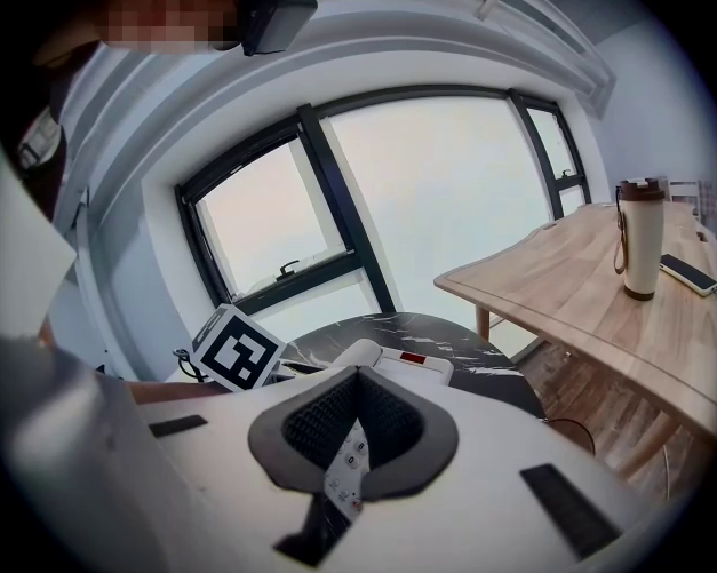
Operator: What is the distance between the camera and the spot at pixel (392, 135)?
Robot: Approx. 0.806 m.
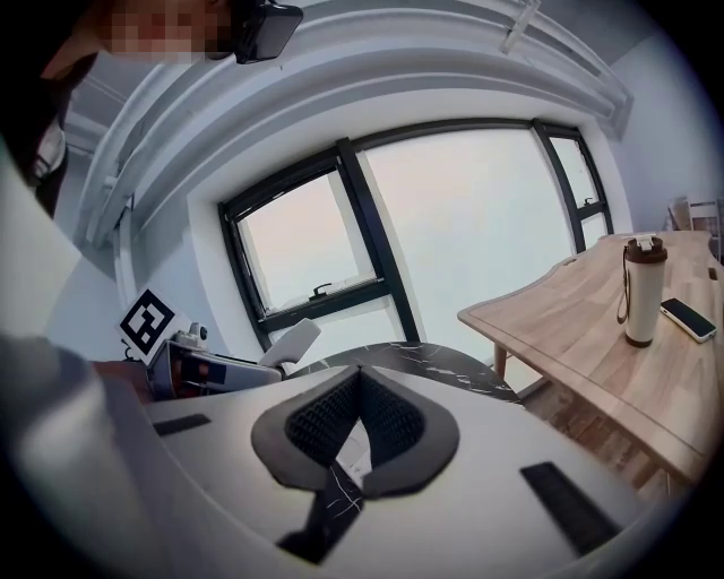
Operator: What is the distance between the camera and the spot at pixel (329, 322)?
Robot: Approx. 1.030 m.
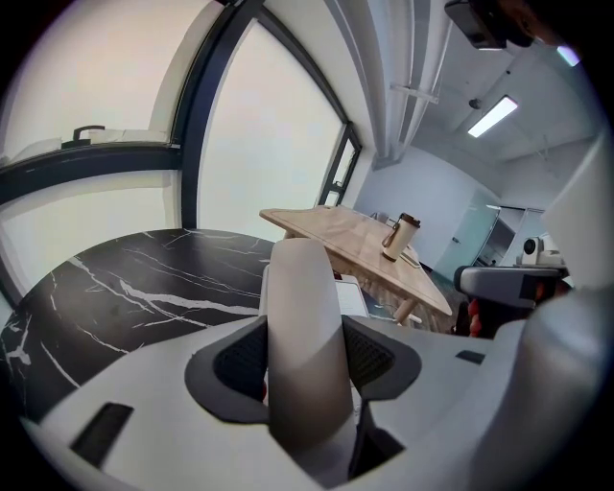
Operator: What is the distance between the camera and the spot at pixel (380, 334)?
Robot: Approx. 0.071 m.
